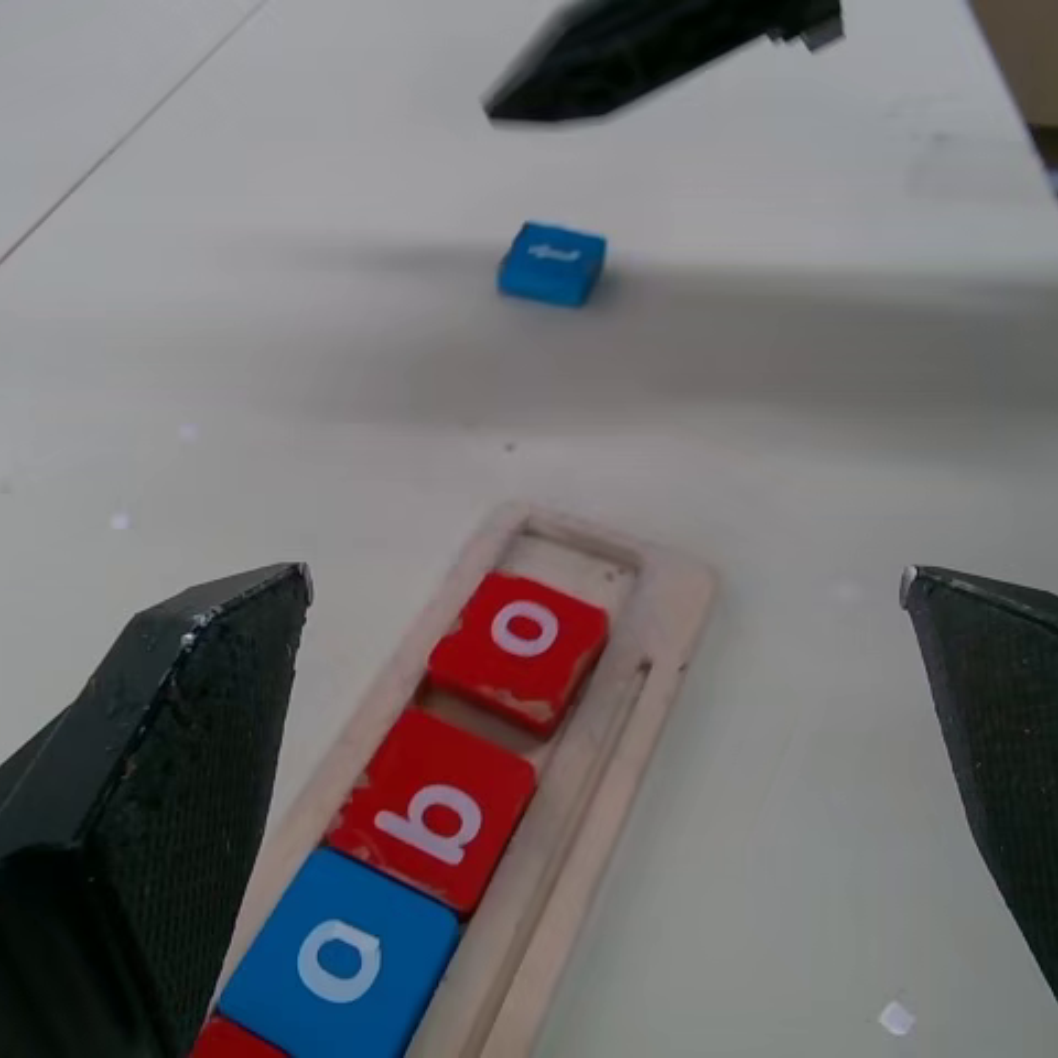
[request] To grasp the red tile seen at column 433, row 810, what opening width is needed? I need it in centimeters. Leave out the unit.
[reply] 3.0
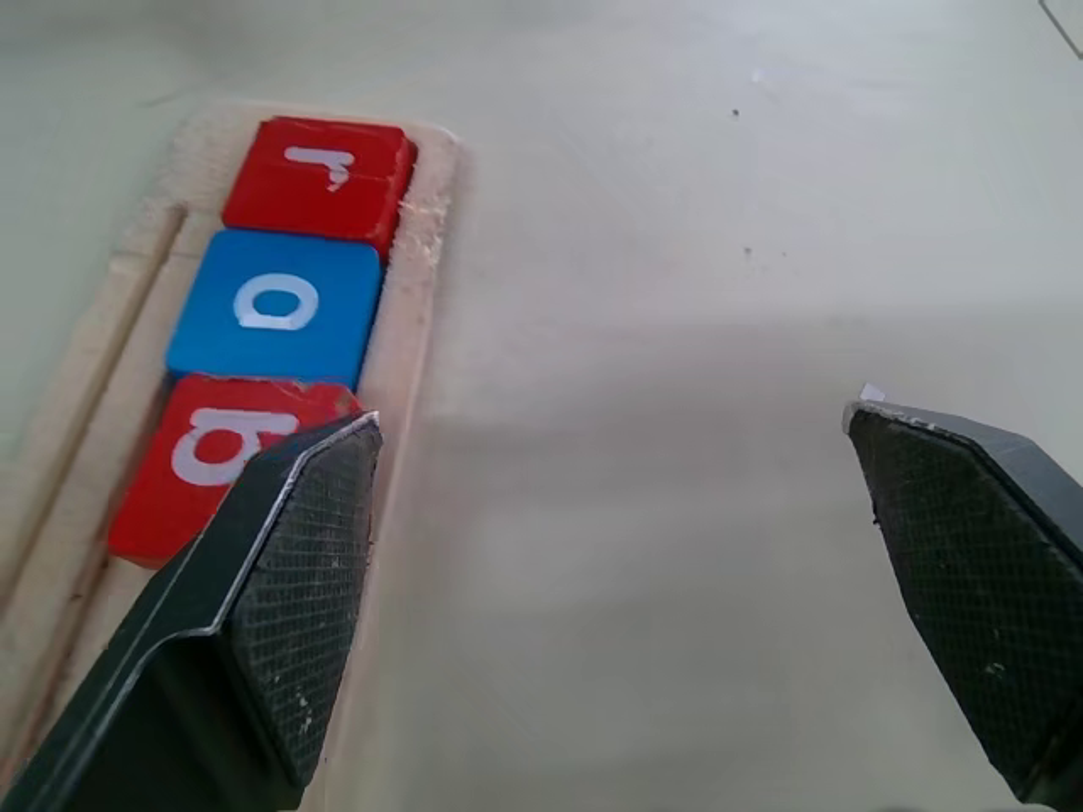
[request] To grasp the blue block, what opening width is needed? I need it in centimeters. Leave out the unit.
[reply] 3.4
